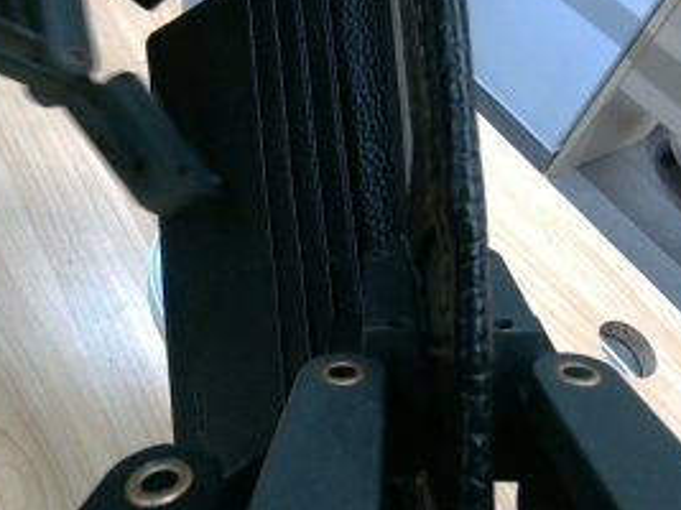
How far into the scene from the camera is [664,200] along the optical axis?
1586mm

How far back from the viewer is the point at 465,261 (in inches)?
2.84

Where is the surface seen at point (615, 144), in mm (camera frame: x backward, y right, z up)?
(-1651, 854, 344)

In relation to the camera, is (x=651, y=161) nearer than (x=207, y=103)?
No

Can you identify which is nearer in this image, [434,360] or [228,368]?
[434,360]

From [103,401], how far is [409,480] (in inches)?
9.77

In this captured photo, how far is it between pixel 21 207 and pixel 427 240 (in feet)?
1.100

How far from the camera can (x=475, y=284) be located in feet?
0.235

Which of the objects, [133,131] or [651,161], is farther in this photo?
[651,161]

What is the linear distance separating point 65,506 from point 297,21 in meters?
0.231

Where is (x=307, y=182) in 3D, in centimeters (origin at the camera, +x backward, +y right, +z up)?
(-16.5, -0.9, 2.1)

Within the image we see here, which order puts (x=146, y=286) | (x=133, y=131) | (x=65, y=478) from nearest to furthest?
(x=133, y=131), (x=65, y=478), (x=146, y=286)

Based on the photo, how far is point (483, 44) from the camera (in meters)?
1.580

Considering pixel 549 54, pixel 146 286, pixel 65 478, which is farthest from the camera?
pixel 549 54

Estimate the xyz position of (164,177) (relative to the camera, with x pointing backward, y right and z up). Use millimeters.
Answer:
(-153, -47, 21)

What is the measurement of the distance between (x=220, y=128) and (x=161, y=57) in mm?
44

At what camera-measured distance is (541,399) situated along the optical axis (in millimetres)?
68

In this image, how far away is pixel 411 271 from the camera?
9.9cm

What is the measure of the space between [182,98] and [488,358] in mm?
168

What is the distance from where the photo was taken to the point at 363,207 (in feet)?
0.482

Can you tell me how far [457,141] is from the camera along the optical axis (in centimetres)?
7.4

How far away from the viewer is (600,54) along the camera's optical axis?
1303 millimetres

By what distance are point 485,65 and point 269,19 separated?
61.62 inches
